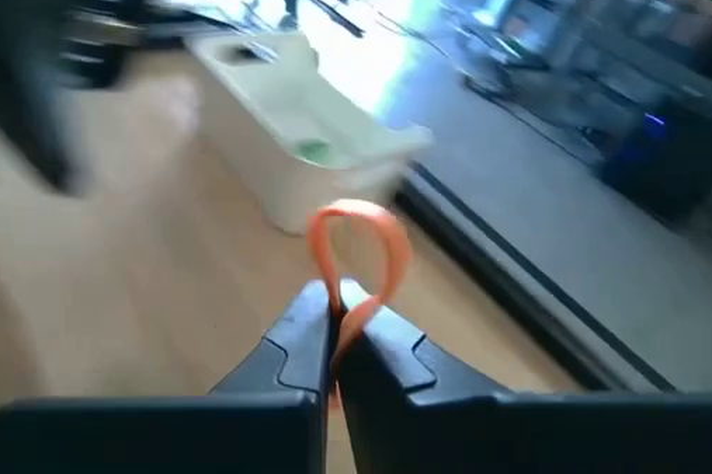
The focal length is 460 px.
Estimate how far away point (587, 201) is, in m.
2.20
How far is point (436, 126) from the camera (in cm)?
237.2
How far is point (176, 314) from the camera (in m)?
0.30
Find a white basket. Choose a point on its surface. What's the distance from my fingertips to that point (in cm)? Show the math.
Where the fingertips would meet: at (336, 299), depth ≈ 10.9 cm
White basket: at (329, 149), depth ≈ 46.5 cm
Forward = object depth - fingertip depth = 46.5 - 10.9 = 35.6 cm
Right of the fingertips ≈ 2.7 cm
Down from the fingertips ≈ -9.3 cm
Straight-line distance = √(forward² + right² + down²) = √(35.6² + 2.7² + (-9.3)²) = 36.9 cm
